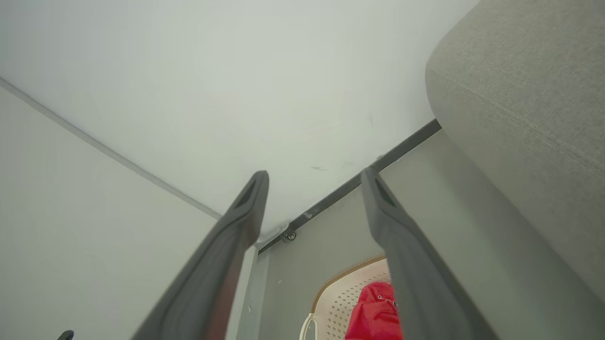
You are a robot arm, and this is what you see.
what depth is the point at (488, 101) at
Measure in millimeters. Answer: Roughly 273 mm.
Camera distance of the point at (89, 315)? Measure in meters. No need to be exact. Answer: 0.59 m from the camera.
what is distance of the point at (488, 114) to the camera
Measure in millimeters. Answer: The point at (488, 114) sits about 274 mm away.
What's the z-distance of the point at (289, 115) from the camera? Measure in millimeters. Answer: 786 mm, roughly.
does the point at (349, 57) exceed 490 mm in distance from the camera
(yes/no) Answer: yes
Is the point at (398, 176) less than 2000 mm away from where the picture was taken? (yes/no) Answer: yes
